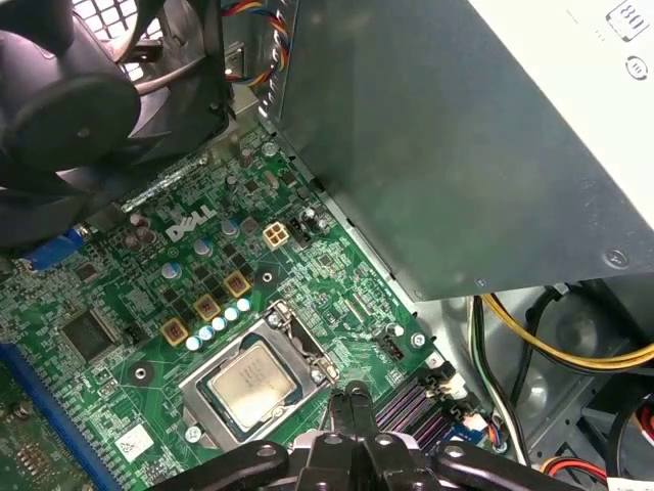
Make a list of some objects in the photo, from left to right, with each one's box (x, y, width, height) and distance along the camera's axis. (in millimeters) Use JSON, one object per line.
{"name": "green circuit board", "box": [0, 127, 432, 363], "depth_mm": 188}
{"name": "black cooling fan", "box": [0, 0, 230, 257], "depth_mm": 105}
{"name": "green circuit board", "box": [0, 364, 92, 127], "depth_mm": 147}
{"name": "silver CPU processor", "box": [179, 301, 159, 150], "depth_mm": 194}
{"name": "multicolored fan cable", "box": [222, 1, 69, 85], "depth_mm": 159}
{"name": "metal power supply box", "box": [272, 0, 382, 300], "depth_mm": 117}
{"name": "multicolored fan cable", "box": [486, 421, 18, 29], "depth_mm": 206}

